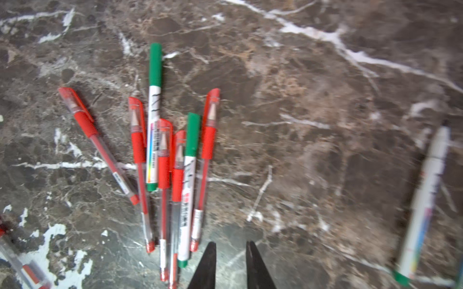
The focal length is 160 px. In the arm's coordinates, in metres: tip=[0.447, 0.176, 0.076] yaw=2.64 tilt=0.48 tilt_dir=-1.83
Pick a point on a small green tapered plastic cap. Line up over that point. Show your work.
Small green tapered plastic cap: pixel (402, 280)
Spot straight below the gripper: (236, 198)
Error right in the image ~ 0.139 m
Error up in the image ~ -0.055 m
Image right, in the arm's axes = (cos(yaw), sin(yaw)) = (cos(2.64), sin(2.64)) = (-0.877, 0.481)
Image up, in the arm's axes = (-sin(yaw), cos(yaw)) = (-0.481, -0.877)
Move = error right * image right + error up * image up = 0.139 * (-0.877, 0.481) + (-0.055) * (-0.481, -0.877) = (-0.095, 0.115) m
Goal = tip + move = (0.447, 0.176) + (-0.095, 0.115) = (0.352, 0.291) m
Length of the move = sqrt((-0.095)**2 + 0.115**2) = 0.149 m
Already lined up (within 0.02 m)? 0.149 >= 0.02, so no
